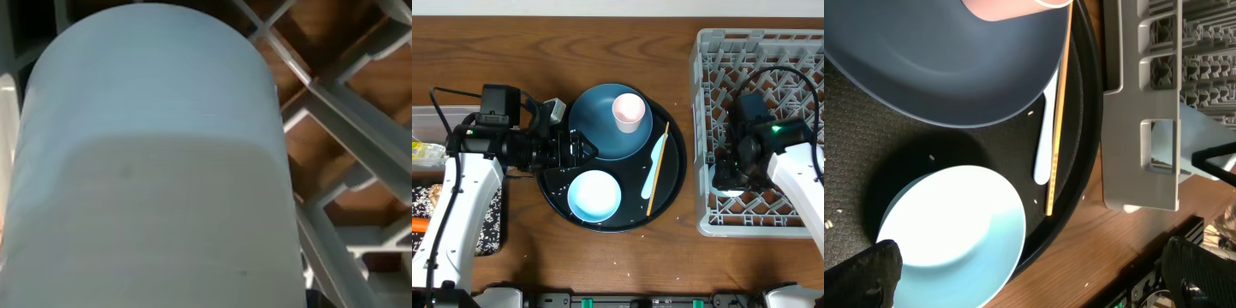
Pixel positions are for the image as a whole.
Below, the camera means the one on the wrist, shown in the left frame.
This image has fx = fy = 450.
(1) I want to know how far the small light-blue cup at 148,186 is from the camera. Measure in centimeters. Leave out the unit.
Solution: 7.7
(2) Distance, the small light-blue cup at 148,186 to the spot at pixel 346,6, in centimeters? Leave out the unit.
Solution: 13.7
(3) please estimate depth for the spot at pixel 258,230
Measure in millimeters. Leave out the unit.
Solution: 81
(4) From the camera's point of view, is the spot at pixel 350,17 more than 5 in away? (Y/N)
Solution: Y
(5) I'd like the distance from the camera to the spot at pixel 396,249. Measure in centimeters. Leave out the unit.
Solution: 20.6
